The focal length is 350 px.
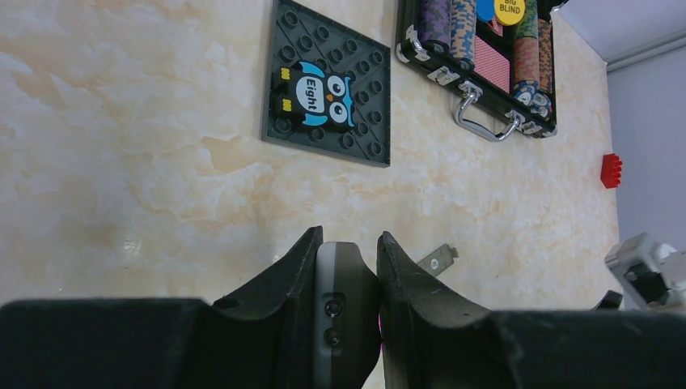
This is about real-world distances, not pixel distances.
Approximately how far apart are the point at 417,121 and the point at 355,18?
12.6cm

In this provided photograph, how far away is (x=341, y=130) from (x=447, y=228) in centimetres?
17.9

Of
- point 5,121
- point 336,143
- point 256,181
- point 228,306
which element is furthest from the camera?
point 336,143

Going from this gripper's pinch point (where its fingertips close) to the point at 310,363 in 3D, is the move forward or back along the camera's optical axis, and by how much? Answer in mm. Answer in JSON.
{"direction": "back", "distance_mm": 48}

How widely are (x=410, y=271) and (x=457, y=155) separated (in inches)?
13.91

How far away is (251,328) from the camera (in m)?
0.045

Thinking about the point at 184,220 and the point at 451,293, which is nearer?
the point at 451,293

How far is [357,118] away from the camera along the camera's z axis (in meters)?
0.332

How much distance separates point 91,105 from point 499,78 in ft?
1.477

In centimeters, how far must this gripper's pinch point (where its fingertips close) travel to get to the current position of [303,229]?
14.9

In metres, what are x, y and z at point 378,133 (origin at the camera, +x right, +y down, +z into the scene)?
(0.029, -0.060, 0.345)

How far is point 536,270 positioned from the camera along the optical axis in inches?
19.61

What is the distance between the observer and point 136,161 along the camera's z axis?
22.8 cm

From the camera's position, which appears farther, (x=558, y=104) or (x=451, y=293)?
(x=558, y=104)

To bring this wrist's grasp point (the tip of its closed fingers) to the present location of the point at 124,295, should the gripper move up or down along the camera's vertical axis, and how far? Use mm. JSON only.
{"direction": "down", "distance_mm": 43}

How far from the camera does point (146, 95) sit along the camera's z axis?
0.776 ft

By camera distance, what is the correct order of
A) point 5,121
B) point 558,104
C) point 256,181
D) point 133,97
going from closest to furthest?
point 5,121
point 133,97
point 256,181
point 558,104

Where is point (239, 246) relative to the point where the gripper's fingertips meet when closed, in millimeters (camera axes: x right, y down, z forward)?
(-82, 19, 111)

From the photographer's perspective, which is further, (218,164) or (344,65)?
(344,65)

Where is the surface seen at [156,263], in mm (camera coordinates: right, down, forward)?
(-126, 45, 228)

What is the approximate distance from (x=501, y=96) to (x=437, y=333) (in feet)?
1.480

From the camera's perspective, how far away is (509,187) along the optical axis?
1.591ft

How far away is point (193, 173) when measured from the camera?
248mm

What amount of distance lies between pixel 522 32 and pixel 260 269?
0.481m

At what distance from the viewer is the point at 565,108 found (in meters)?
0.632

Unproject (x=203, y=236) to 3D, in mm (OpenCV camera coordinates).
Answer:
(-103, 29, 247)

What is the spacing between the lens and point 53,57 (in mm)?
210
